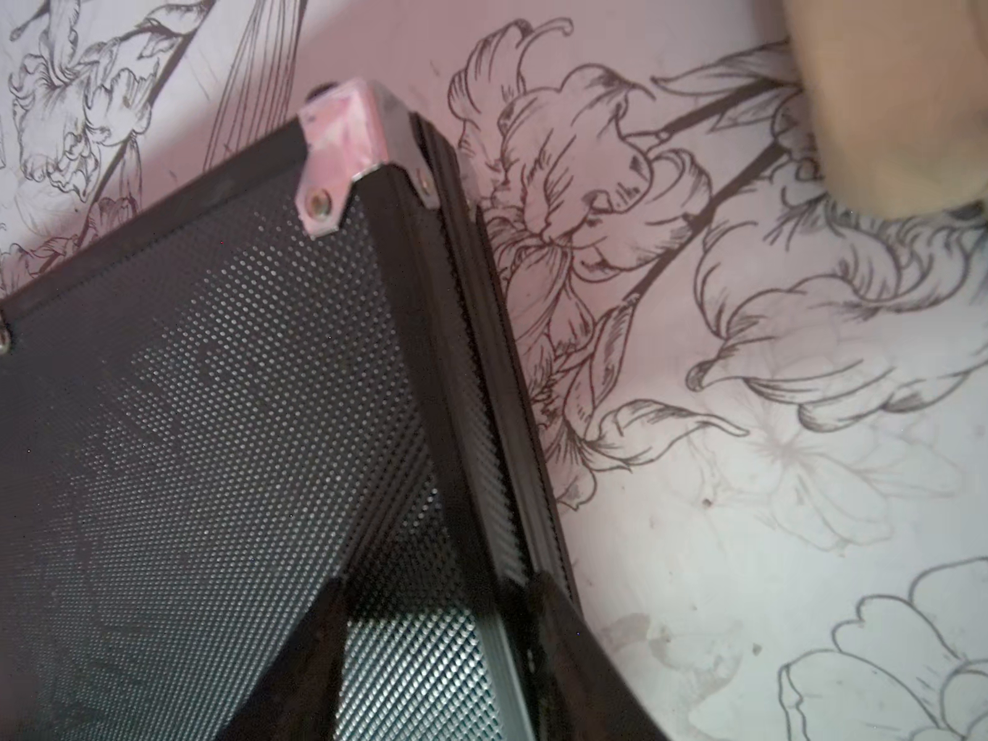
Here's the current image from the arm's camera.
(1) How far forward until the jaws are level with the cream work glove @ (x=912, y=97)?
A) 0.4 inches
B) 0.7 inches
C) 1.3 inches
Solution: C
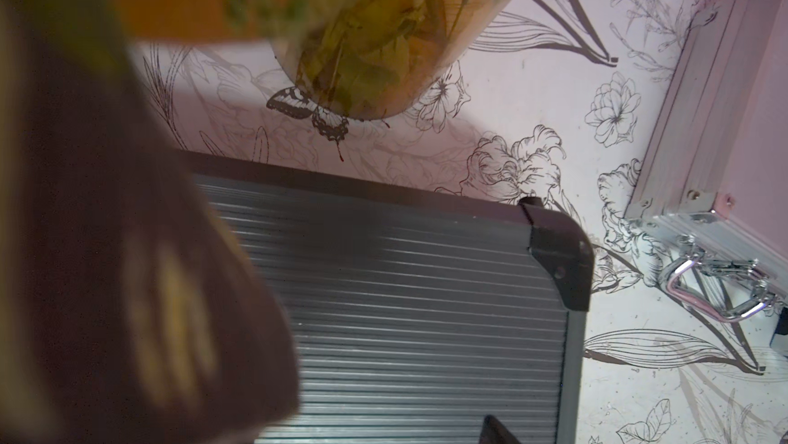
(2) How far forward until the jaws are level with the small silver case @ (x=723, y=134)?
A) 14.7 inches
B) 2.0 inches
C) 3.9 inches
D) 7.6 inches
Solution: D
